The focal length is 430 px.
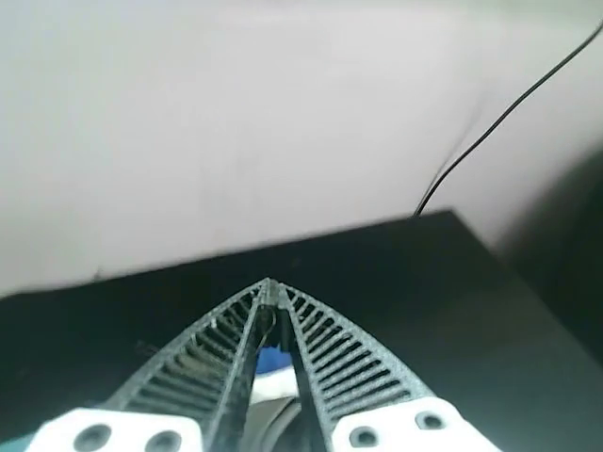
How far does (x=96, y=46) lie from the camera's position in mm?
223

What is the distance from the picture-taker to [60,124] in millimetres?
243

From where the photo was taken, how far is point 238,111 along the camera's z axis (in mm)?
285

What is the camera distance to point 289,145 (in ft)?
1.060

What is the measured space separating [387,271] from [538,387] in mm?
135

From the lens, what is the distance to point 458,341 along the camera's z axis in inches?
12.79

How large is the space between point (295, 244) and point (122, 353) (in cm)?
16.2

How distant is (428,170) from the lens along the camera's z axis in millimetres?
418

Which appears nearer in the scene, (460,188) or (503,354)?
(503,354)

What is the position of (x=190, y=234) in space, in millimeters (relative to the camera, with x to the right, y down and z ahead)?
(-84, 12, 342)

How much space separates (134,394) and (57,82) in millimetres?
202

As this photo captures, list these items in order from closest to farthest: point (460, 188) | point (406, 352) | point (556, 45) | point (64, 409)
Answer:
point (64, 409) → point (406, 352) → point (556, 45) → point (460, 188)

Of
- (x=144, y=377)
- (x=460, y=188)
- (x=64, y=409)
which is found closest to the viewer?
(x=144, y=377)

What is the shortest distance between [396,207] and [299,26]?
22.8 cm

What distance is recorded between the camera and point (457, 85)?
35.4 centimetres

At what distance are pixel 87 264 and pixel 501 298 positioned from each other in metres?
0.332

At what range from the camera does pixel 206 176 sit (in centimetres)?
31.0

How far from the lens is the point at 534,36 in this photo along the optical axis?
354 mm

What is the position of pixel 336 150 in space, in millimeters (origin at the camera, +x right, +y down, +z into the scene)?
(33, -56, 347)

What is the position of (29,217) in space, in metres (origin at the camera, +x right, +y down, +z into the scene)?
(-0.171, -0.002, 0.275)

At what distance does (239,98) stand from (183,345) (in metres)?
0.210

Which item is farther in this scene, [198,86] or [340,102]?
[340,102]
